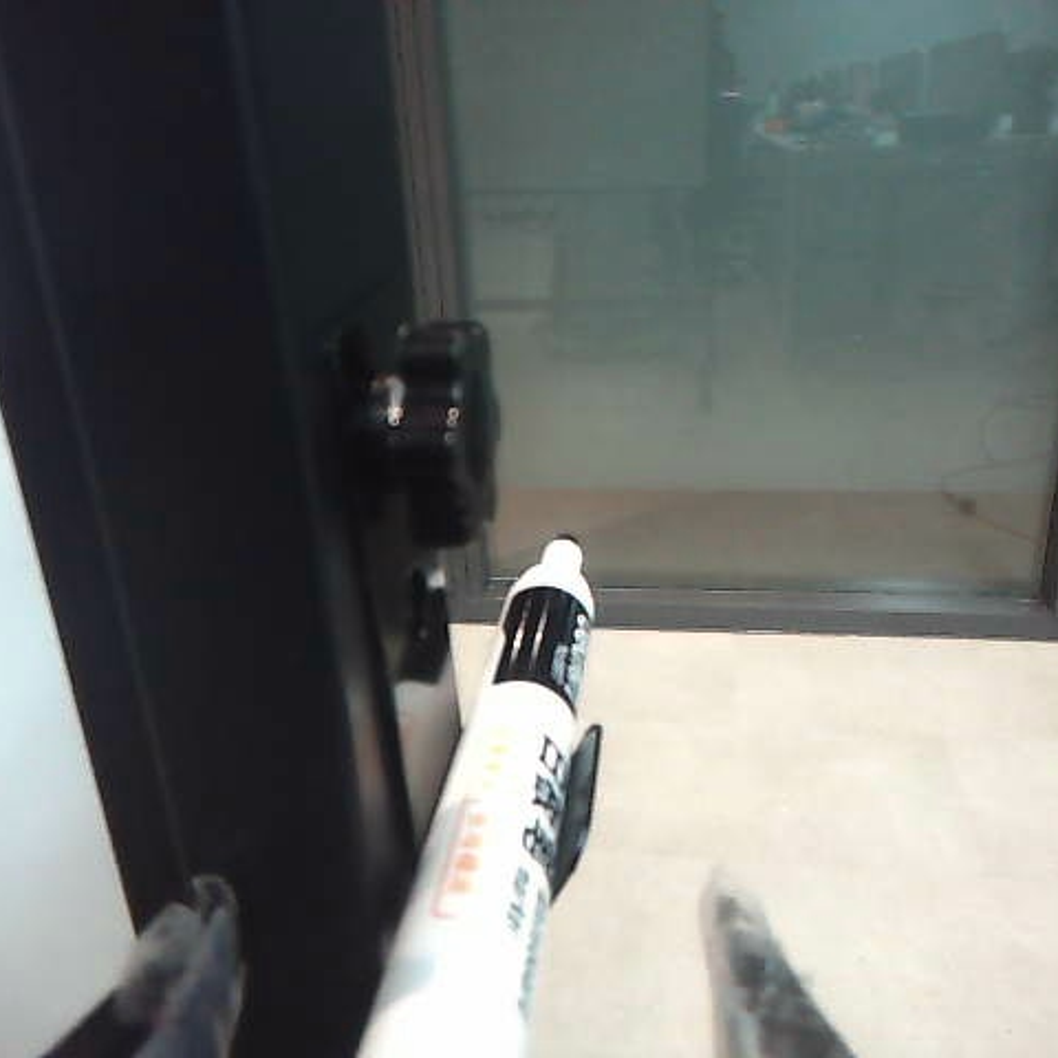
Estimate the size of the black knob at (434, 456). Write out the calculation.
Real size ~ 2.1 cm
Endpoints: (434, 322), (434, 545)
Apparent size = 545 - 322 = 223 px
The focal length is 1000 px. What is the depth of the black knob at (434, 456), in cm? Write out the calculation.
Distance = focal length * real size / apparent size = 1000 * 2.1 / 223 = 9.4 cm
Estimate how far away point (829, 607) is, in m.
1.821
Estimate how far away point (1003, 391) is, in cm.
169.6
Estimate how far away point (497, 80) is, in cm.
155.1
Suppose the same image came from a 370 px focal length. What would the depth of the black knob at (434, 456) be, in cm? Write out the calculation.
Distance = focal length * real size / apparent size = 370 * 2.1 / 223 = 3.5 cm
